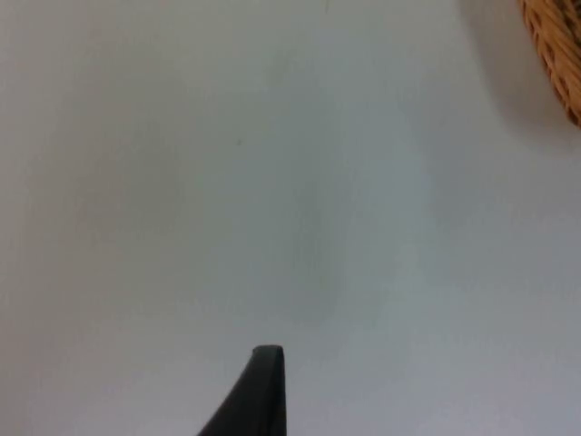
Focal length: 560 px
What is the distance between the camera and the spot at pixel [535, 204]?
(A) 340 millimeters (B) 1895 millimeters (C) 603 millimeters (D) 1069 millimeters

(A)

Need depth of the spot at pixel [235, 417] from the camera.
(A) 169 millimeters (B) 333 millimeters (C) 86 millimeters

(C)

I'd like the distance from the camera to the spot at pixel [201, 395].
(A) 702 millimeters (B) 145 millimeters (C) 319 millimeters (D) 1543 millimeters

(C)

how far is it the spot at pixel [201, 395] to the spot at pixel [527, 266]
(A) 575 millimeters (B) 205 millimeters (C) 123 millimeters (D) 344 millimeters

(B)

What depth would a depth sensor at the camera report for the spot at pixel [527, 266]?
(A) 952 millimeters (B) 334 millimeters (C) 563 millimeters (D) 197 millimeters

(B)

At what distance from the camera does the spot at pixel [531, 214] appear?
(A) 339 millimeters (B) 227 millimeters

(A)

